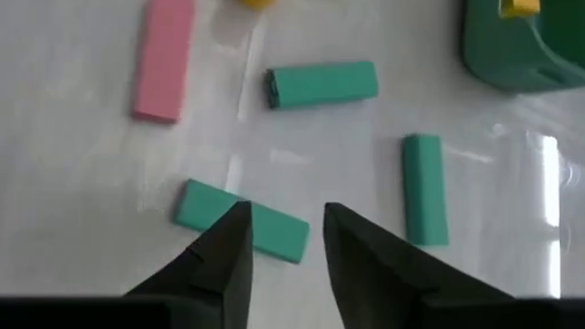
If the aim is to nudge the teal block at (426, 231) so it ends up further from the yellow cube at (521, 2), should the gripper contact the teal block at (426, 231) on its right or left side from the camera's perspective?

Right.

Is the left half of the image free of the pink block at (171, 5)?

No.

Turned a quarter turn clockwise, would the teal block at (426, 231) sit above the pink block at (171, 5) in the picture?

No.

